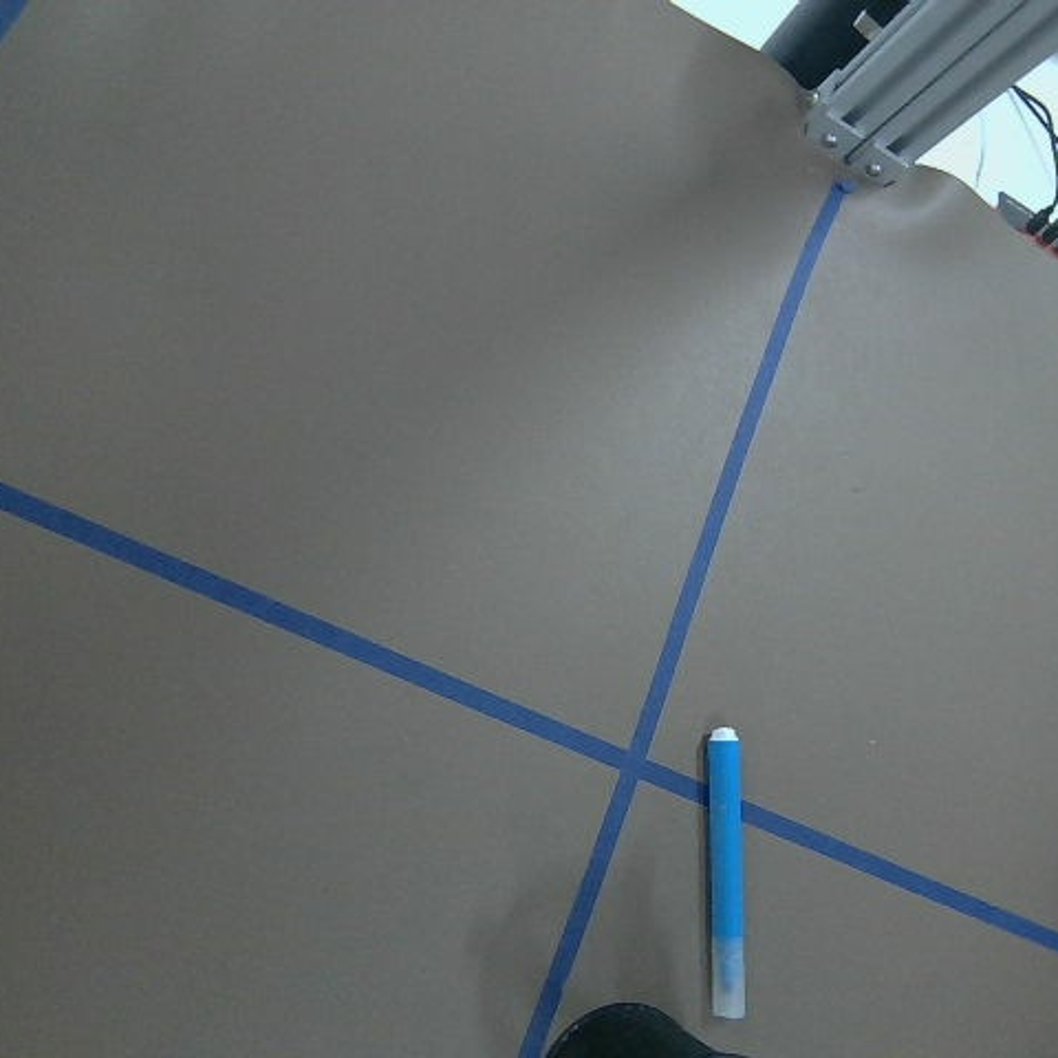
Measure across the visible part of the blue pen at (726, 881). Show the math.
True size ≈ 13.6 cm
Edge pixels: (724, 728), (729, 1017)
Apparent size = √((729 − 724)² + (1017 − 728)²) = 289 px
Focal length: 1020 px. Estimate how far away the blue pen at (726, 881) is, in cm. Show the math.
Distance from the camera = focal length × true size ÷ apparent size = 1020 × 13.6 ÷ 289 = 48.0 cm
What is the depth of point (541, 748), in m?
0.484
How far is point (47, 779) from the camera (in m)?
0.408
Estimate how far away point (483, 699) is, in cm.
47.8
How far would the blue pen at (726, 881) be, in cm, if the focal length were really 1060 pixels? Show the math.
Distance from the camera = focal length × true size ÷ apparent size = 1060 × 13.6 ÷ 289 = 49.9 cm
